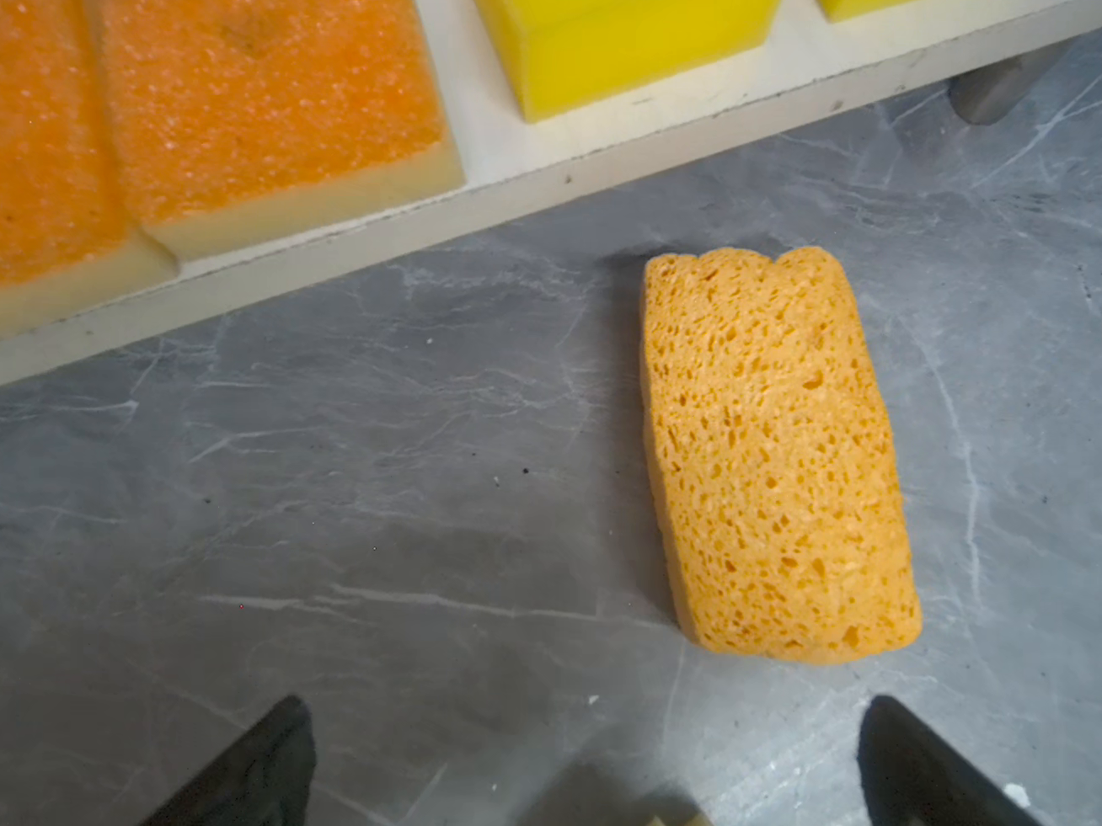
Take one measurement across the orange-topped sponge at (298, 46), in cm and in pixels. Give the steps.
True span ≈ 6.7 cm
Opposite edges: (107, 94), (416, 17)
Span in pixels = √((416 - 107)² + (94 - 17)²) = 318 px
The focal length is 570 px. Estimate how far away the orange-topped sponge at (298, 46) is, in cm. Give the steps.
Depth = focal length · true span / span in pixels = 570 · 6.7 / 318 = 12.0 cm
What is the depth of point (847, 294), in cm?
17.2
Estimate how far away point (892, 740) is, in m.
0.086
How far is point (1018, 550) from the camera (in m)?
0.188
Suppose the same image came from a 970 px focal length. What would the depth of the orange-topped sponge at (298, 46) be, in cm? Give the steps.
Depth = focal length · true span / span in pixels = 970 · 6.7 / 318 = 20.4 cm
